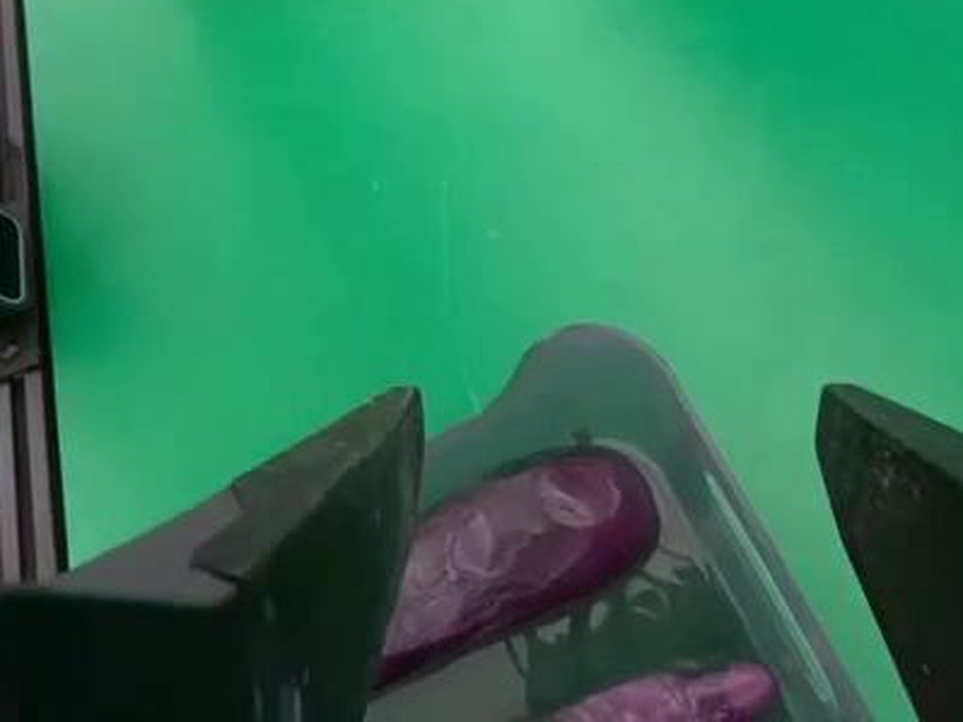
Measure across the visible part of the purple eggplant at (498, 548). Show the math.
Actual span: about 4.1 cm
Endpoints: (473, 489), (530, 622)
Span in pixels = sqrt((530 - 473)^2 + (622 - 489)^2) = 145 px
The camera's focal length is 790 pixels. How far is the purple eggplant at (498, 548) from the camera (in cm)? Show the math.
Distance = focal length * actual span / span in pixels = 790 * 4.1 / 145 = 22.3 cm
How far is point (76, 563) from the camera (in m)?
0.283
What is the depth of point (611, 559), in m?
0.233
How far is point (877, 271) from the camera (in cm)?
26.6
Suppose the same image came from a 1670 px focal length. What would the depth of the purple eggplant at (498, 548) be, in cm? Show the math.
Distance = focal length * actual span / span in pixels = 1670 * 4.1 / 145 = 47.2 cm
